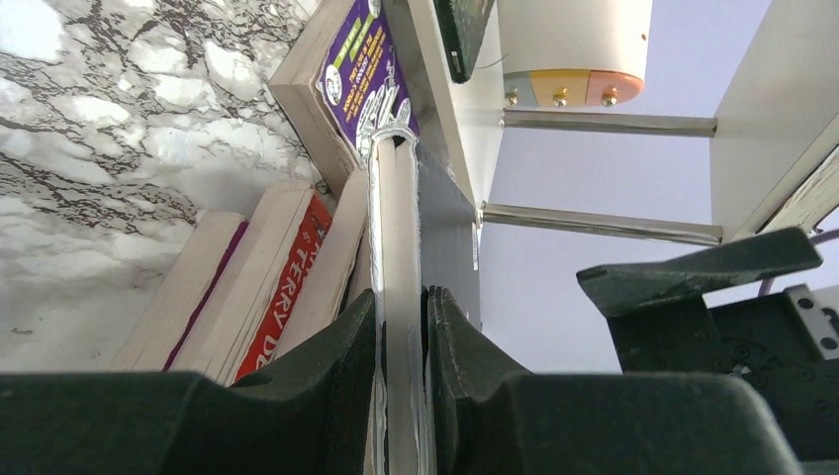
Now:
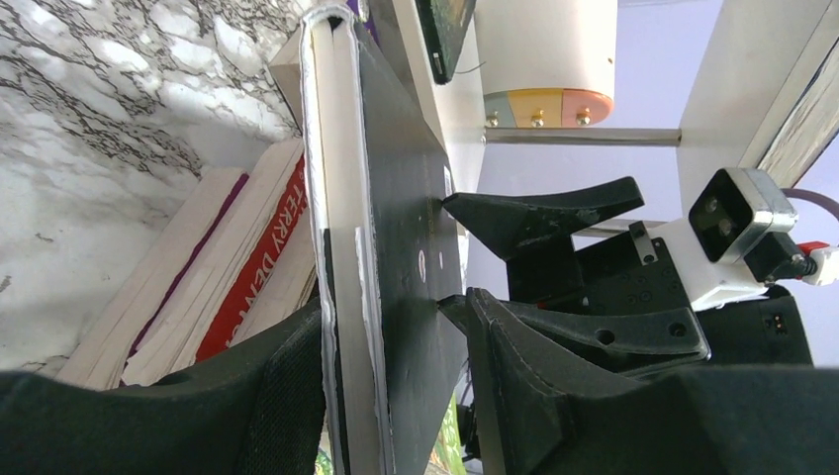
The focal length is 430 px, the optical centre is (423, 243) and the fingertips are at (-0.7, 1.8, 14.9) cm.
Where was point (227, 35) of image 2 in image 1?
[219, 60]
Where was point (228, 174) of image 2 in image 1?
[226, 222]
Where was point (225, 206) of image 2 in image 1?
[224, 259]
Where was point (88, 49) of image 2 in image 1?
[57, 112]
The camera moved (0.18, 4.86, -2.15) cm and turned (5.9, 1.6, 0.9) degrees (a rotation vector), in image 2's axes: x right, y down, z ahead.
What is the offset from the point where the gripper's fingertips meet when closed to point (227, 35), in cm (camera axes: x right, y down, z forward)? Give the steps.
In image 1: (219, 60)
Lens distortion: small
With the camera's turn undone = (219, 60) rotated by (-5.9, -1.6, -0.9) degrees = (210, 111)
Parallax in y = 111 - 35 = 76 px
Pixels from centre = 111 - 243 = -132 px
Depth = (focal length * move down - pixels from centre * move ahead) / parallax = (430 * 4.86 - (-132) * (-2.15)) / 76 = (2089.8 - 283.8) / 76 = 1806 / 76 = 23.8 cm
Right of the camera ~ -11.0 cm
Down from the camera ~ -11.6 cm
Offset = (right, down, depth) - fingertips = (-11.0, -11.6, 23.8) - (-0.7, 1.8, 14.9) = (-10.3, -13.4, 8.9) cm
Would closing now pinch that exact spot? no
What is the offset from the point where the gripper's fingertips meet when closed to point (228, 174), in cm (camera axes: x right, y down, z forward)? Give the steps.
In image 1: (226, 222)
Lens distortion: small
With the camera's turn undone = (226, 222) rotated by (-5.9, -1.6, -0.9) degrees = (211, 270)
Parallax in y = 270 - 174 = 96 px
Pixels from centre = 270 - 243 = 27 px
Depth = (focal length * move down - pixels from centre * move ahead) / parallax = (430 * 4.86 - 27 * (-2.15)) / 96 = (2089.8 - (-58.05)) / 96 = 2147.85 / 96 = 22.4 cm
Right of the camera = (x - centre x) * depth / focal length = (228 - 423) * 22.4 / 430 = -10.2 cm
Down from the camera = (y - centre y) * depth / focal length = (174 - 243) * 22.4 / 430 = -3.6 cm
Offset = (right, down, depth) - fingertips = (-10.2, -3.6, 22.4) - (-0.7, 1.8, 14.9) = (-9.5, -5.4, 7.5) cm
Would closing now pinch that exact spot? no
